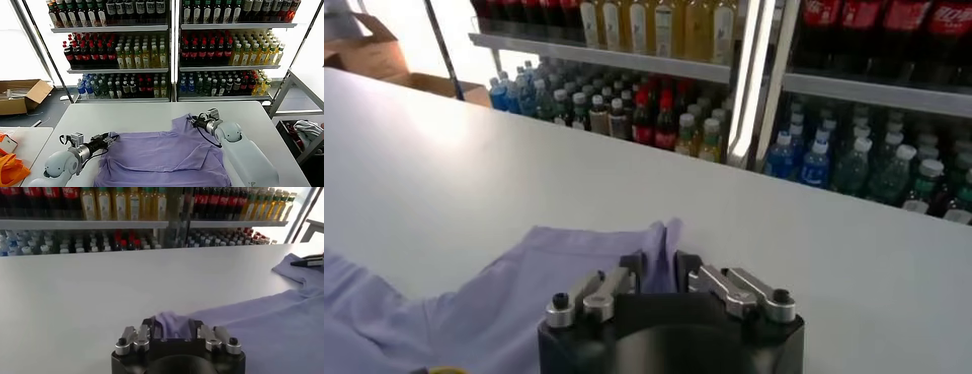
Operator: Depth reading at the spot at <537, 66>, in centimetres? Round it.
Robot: 106 cm or so.
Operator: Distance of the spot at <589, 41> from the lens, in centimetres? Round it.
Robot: Somewhere near 87 cm.
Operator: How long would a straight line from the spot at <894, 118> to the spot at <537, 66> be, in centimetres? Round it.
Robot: Around 98 cm, point to point.
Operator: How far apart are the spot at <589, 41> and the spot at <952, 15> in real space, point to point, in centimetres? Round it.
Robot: 74 cm
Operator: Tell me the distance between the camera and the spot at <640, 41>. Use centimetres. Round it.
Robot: Close to 80 cm.
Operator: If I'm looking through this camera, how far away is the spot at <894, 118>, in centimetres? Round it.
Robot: Depth: 71 cm.
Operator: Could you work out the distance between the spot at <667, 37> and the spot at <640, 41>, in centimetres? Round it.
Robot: About 7 cm, straight-line.
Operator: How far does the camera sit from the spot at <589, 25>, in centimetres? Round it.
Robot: The camera is 84 cm from the spot at <589, 25>.
